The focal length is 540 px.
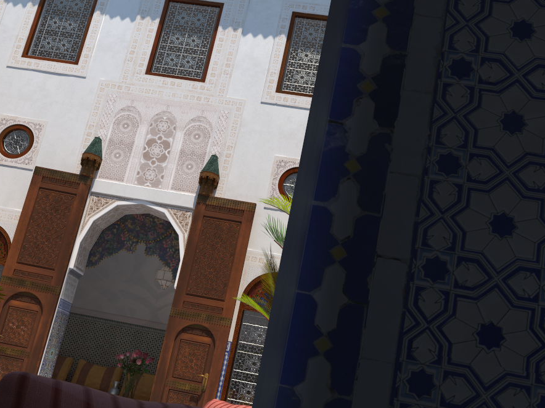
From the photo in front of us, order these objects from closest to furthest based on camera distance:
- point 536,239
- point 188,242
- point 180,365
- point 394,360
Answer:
point 394,360 → point 536,239 → point 180,365 → point 188,242

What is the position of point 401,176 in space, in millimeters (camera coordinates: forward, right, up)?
(290, 67, 14)

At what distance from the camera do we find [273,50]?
589cm

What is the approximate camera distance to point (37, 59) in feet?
19.6

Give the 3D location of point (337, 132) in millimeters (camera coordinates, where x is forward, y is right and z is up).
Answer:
(301, 35, 38)

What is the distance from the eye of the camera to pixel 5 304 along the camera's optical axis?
4.90m

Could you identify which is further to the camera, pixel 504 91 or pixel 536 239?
pixel 504 91

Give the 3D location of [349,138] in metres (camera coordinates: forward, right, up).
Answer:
(0.30, 0.04, 0.03)

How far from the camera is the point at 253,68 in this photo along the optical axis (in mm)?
5830

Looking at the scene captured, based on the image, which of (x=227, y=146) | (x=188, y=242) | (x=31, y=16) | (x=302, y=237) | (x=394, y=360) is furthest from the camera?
(x=31, y=16)

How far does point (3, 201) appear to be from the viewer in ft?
17.7

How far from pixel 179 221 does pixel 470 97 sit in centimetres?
503

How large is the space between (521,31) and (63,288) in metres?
5.24

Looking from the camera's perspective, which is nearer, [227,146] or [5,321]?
[5,321]

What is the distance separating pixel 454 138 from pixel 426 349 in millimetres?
114

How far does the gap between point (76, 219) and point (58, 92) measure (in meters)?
1.48

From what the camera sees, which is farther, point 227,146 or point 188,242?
point 227,146

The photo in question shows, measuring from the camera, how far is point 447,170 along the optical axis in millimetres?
290

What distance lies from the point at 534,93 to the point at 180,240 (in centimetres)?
497

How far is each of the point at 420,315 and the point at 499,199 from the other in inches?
2.9

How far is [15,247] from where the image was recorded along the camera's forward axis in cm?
508

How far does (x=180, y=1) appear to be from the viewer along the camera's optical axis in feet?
20.3

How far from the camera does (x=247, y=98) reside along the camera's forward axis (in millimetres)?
5702
